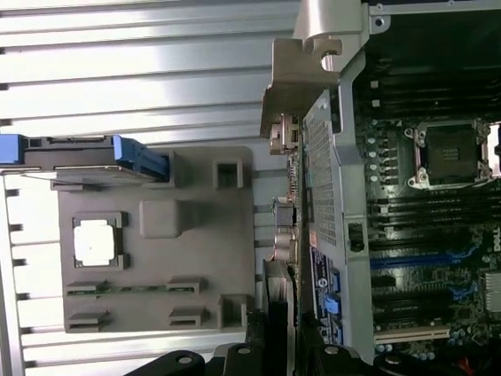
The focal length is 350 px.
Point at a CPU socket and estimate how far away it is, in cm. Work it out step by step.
Location: (450, 148)
Edge pixels: (414, 156), (487, 152)
Size in pixels = √((487 − 414)² + (156 − 152)²) = 73 px
Actual size ≈ 8.3 cm
Distance = focal length × actual size / size in pixels = 350 × 8.3 / 73 = 39.8 cm
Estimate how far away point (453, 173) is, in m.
0.390
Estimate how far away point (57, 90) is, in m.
0.397
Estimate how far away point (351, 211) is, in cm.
23.8
